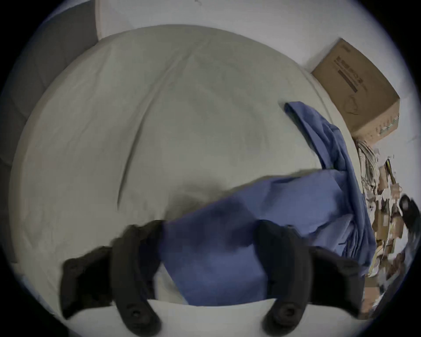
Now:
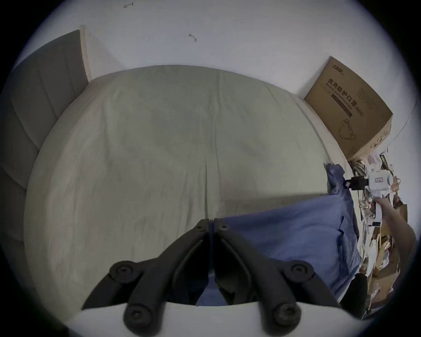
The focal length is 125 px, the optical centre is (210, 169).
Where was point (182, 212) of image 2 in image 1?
[140, 83]
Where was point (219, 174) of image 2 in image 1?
[187, 67]
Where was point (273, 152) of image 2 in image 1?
[255, 71]
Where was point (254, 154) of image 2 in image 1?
[230, 65]
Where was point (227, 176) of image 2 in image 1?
[195, 68]
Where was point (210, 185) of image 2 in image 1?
[175, 71]
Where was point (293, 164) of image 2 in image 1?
[279, 87]
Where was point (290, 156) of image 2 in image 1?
[276, 81]
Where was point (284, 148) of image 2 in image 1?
[270, 75]
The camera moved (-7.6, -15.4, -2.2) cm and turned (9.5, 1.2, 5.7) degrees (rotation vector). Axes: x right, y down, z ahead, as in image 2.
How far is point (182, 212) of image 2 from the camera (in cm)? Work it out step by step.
In image 1: (140, 83)
Lens distortion: too large to triangulate
Estimated depth ~ 17.4 cm
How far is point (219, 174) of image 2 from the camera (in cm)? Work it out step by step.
In image 1: (187, 67)
Lens distortion: too large to triangulate
Estimated depth ~ 21.7 cm
